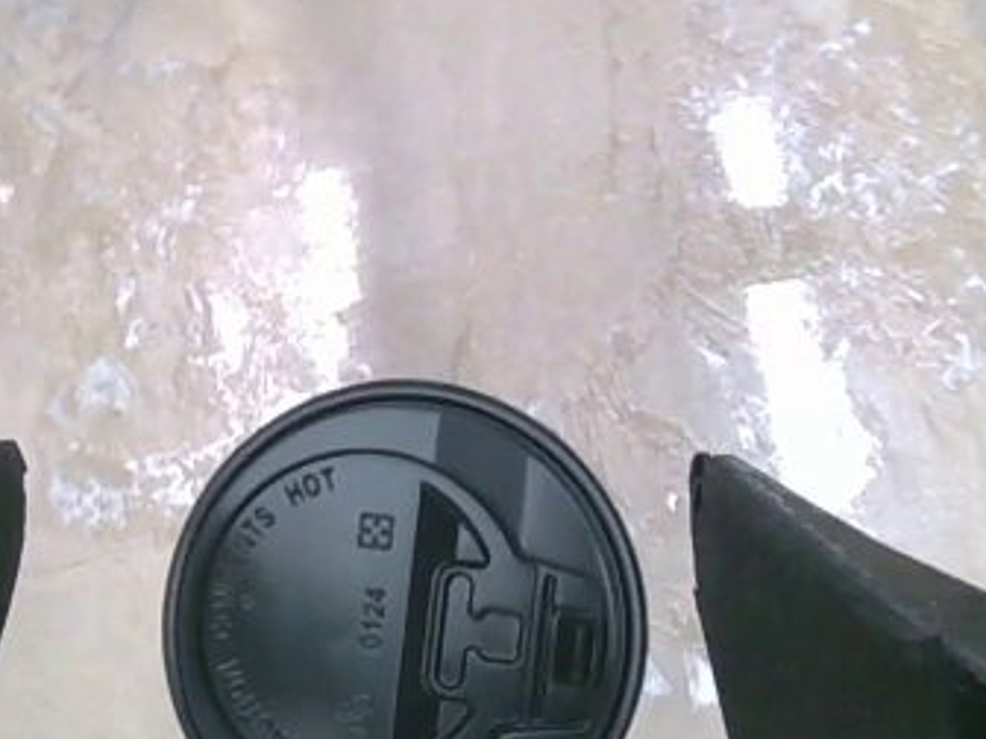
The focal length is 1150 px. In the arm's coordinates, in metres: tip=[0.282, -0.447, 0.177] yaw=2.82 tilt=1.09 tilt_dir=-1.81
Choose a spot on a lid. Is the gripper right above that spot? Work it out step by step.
Lid: pixel (406, 623)
Spot straight below the gripper: (413, 497)
Offset right in the picture ≈ -0.001 m
Offset up in the picture ≈ -0.022 m
Picture right, in the arm's axes = (cos(yaw), sin(yaw)) = (cos(2.82), sin(2.82)) = (-0.949, 0.316)
Picture up, in the arm's axes = (-sin(yaw), cos(yaw)) = (-0.316, -0.949)
Move = offset right × picture right + offset up × picture up = -0.001 × (-0.949, 0.316) + (-0.022) × (-0.316, -0.949) = (0.008, 0.021) m
Target = tip + move = (0.282, -0.447) + (0.008, 0.021) = (0.290, -0.426) m
Distance to move = √(0.008² + 0.021²) = 0.022 m
Lined up (within 0.02 m)? 0.022 ≥ 0.02, so no
